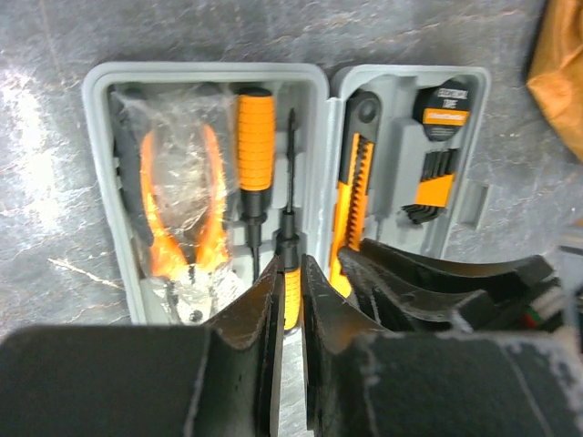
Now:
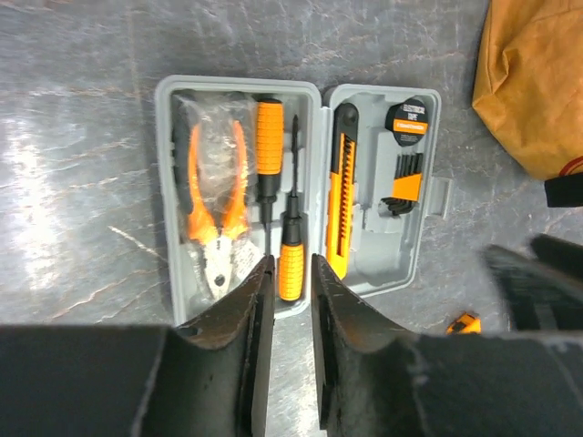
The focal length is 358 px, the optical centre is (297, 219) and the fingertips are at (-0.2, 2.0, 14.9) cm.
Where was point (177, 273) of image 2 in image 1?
[138, 313]
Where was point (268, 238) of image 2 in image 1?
[256, 264]
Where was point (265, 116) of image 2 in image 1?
[249, 114]
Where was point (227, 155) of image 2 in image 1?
[196, 170]
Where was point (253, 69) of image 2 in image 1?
[233, 44]
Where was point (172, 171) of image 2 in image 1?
[119, 196]
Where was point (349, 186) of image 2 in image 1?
[361, 197]
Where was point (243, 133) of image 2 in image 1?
[217, 141]
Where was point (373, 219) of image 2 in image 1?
[389, 231]
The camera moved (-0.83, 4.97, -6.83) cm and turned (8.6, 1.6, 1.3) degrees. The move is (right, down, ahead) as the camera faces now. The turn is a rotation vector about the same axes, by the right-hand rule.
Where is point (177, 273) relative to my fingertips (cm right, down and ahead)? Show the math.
Same point in image 1: (138, 313)
Lens distortion: small
Without the rotation = (138, 313) rotated by (-8.6, -1.6, -1.3) degrees = (120, 379)
Shift in y = 379 − 273 = 106 px
Pixels from centre = 379 − 219 = 160 px
Depth = (focal length × move down − pixels from centre × move ahead) ÷ shift = (358 × 4.97 − 160 × (-6.83)) ÷ 106 = (1779.26 − (-1092.8)) ÷ 106 = 2872.06 ÷ 106 = 27.1 cm
Right of the camera = (x − centre x) × depth ÷ focal length = (177 − 297) × 27.1 ÷ 358 = -9.1 cm
Down from the camera = (y − centre y) × depth ÷ focal length = (273 − 219) × 27.1 ÷ 358 = 4.1 cm
From the fingertips = (right, down, depth) − fingertips = (-9.1, 4.1, 27.1) − (-0.2, 2.0, 14.9) = (-8.9, 2.1, 12.2) cm
Is that point where the fingertips would close? no
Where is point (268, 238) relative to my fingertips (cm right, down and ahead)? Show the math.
Same point in image 1: (256, 264)
Lens distortion: small
Without the rotation = (256, 264) rotated by (-8.6, -1.6, -1.3) degrees = (246, 321)
Shift in y = 321 − 238 = 83 px
Pixels from centre = 321 − 219 = 102 px
Depth = (focal length × move down − pixels from centre × move ahead) ÷ shift = (358 × 4.97 − 102 × (-6.83)) ÷ 83 = (1779.26 − (-696.66)) ÷ 83 = 2475.92 ÷ 83 = 29.8 cm
Right of the camera = (x − centre x) × depth ÷ focal length = (268 − 297) × 29.8 ÷ 358 = -2.4 cm
Down from the camera = (y − centre y) × depth ÷ focal length = (238 − 219) × 29.8 ÷ 358 = 1.6 cm
From the fingertips = (right, down, depth) − fingertips = (-2.4, 1.6, 29.8) − (-0.2, 2.0, 14.9) = (-2.2, -0.4, 14.9) cm
Is that point where the fingertips would close? no
